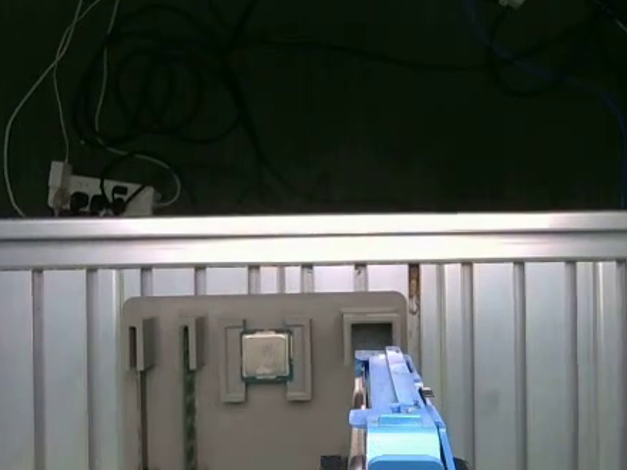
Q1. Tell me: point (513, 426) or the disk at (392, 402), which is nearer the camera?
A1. disk at (392, 402)

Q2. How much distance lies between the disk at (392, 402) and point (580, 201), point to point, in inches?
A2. 48.1

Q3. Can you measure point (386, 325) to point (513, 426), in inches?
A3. 5.1

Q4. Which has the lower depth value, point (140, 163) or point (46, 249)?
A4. point (46, 249)

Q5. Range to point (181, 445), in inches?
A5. 15.4

